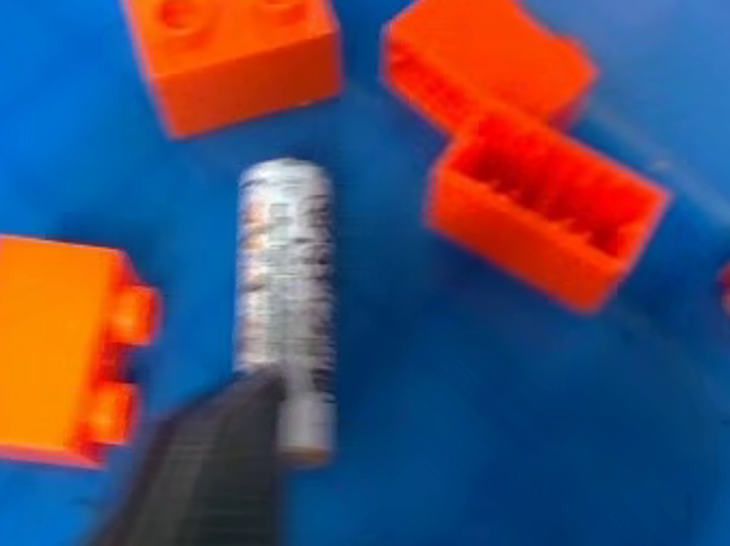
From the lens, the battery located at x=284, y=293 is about 13 cm away.
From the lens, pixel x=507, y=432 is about 13 cm away.
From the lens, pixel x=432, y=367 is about 14 cm away.
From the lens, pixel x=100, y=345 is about 13 cm away.
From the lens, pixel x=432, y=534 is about 12 cm away.
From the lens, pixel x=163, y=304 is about 14 cm away.
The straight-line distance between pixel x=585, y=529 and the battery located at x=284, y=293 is 6 cm.
